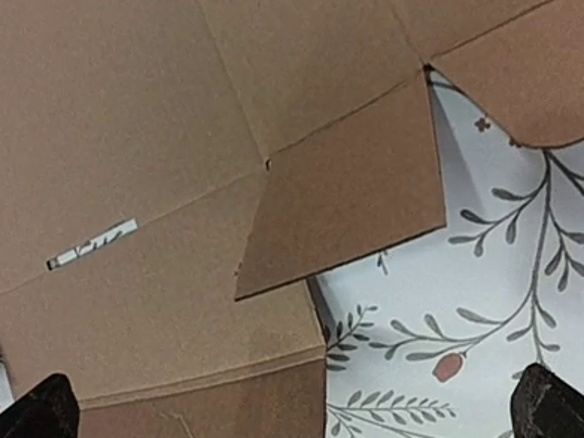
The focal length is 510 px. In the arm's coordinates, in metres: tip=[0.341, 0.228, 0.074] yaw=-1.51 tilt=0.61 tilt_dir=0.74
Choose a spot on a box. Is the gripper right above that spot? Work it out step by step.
Box: pixel (175, 6)
Spot straight below the gripper: (375, 317)
Offset right in the image ≈ -0.072 m
Offset up in the image ≈ 0.108 m
Image right, in the arm's axes = (cos(yaw), sin(yaw)) = (cos(-1.51), sin(-1.51)) = (0.061, -0.998)
Image up, in the arm's axes = (-sin(yaw), cos(yaw)) = (0.998, 0.061)
Move = offset right · image right + offset up · image up = -0.072 · (0.061, -0.998) + 0.108 · (0.998, 0.061) = (0.103, 0.078) m
Target = tip + move = (0.341, 0.228) + (0.103, 0.078) = (0.444, 0.306) m
Distance to move = √(0.103² + 0.078²) = 0.129 m
Lined up (within 0.02 m)? 0.129 ≥ 0.02, so no
